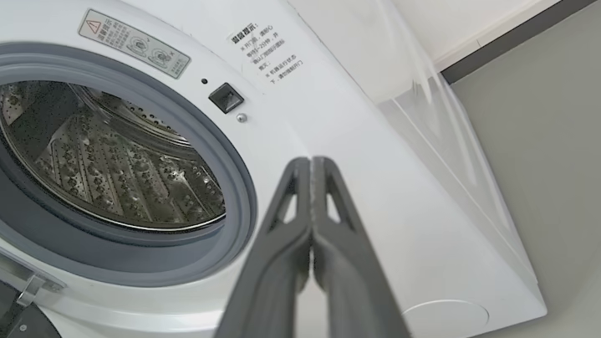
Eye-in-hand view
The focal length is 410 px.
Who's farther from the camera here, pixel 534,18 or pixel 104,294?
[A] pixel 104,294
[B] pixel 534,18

[B]

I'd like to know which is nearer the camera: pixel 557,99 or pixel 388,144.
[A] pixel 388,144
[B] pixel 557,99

[A]

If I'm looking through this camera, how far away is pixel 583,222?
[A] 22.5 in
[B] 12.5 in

[A]

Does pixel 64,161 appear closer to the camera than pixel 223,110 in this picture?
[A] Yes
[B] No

[B]

